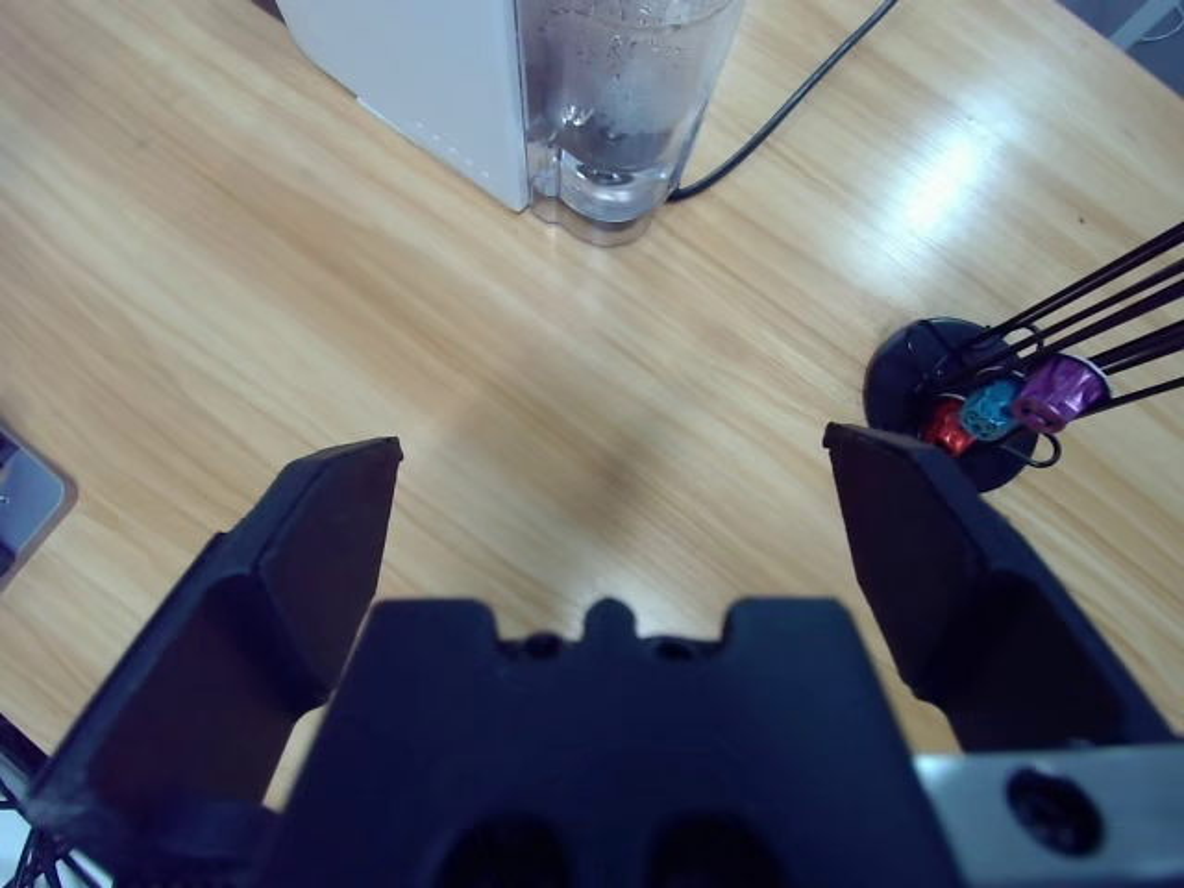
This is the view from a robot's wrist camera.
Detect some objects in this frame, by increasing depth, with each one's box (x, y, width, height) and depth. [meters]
- purple coffee capsule: [1014, 353, 96, 80], 0.234 m
- white coffee machine: [278, 0, 253, 211], 0.261 m
- blue coffee capsule: [960, 377, 63, 65], 0.269 m
- red coffee capsule: [921, 396, 56, 61], 0.298 m

